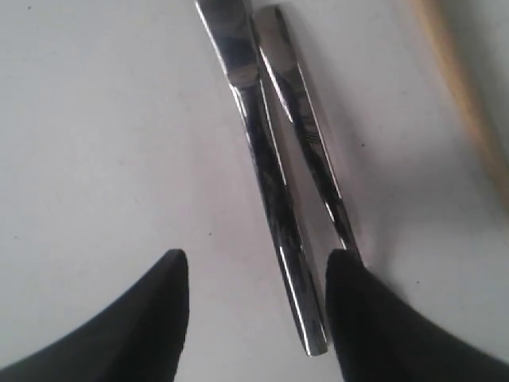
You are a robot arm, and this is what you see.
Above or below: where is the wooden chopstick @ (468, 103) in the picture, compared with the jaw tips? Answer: above
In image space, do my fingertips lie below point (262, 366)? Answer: no
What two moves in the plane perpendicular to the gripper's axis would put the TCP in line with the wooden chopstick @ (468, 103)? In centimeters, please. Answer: 7.0cm right, then 4.7cm up
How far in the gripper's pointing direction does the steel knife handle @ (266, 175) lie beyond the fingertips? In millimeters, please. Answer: 26mm
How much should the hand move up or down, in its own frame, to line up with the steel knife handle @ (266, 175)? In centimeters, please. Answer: 2.3cm up
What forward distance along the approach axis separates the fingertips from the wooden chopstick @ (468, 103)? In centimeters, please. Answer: 3.1cm
